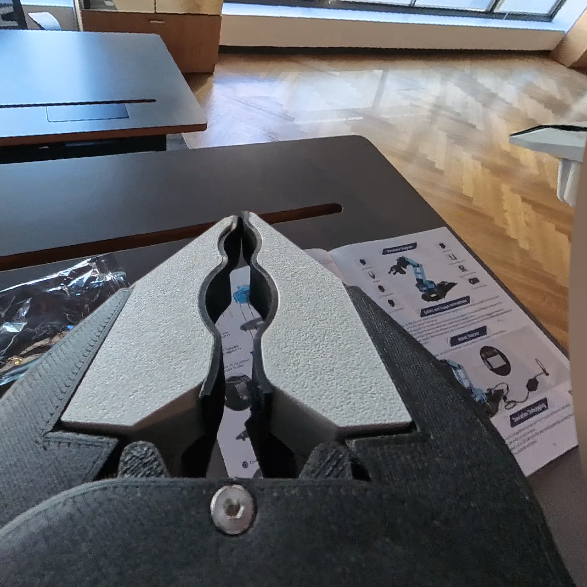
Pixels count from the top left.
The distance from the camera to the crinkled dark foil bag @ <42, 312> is 314 mm.
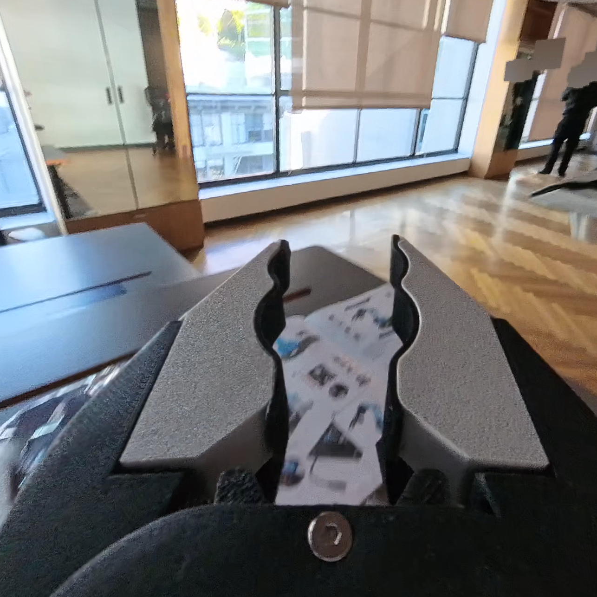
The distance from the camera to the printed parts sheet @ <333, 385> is 502 mm.
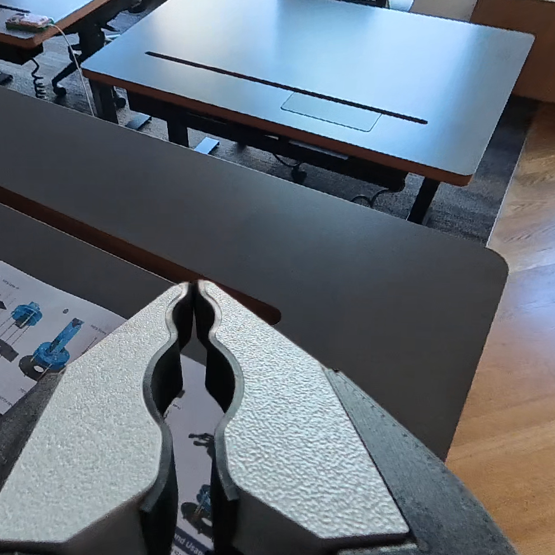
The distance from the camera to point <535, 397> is 1531 mm.
